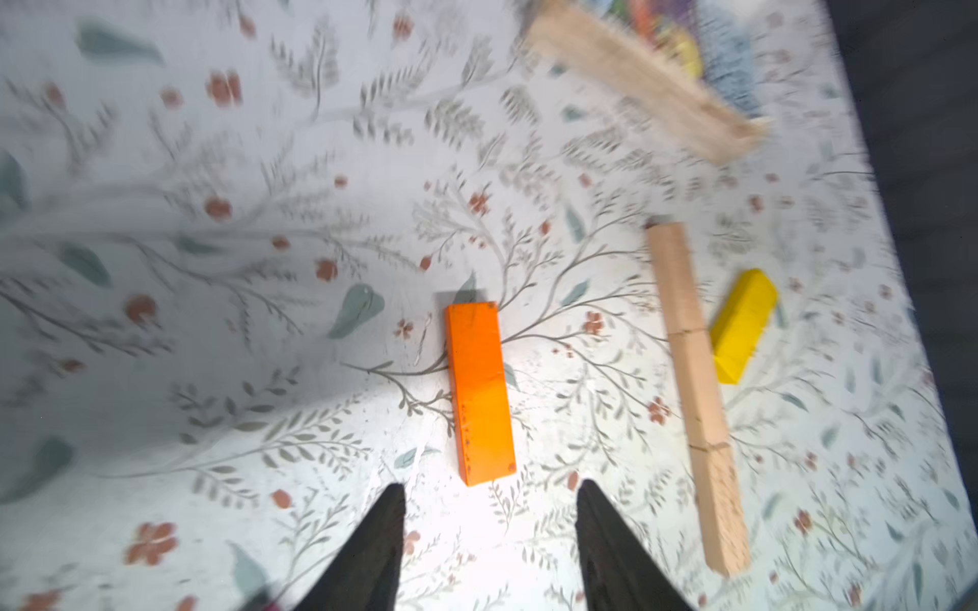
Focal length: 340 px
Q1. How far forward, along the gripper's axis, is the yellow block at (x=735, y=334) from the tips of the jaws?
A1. Roughly 0.154 metres

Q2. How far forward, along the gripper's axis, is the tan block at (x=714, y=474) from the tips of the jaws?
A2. Roughly 0.094 metres

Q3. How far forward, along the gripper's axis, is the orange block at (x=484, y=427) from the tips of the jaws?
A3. Roughly 0.070 metres

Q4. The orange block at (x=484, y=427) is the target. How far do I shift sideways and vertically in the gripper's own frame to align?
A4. 0.002 metres to the left, 0.046 metres down

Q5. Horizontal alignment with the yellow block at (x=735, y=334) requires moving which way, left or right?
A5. Right

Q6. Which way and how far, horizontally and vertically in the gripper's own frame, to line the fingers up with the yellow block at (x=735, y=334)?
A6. 0.182 metres to the right, 0.045 metres down

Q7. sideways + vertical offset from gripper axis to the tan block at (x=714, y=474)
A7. 0.151 metres to the right, 0.111 metres down

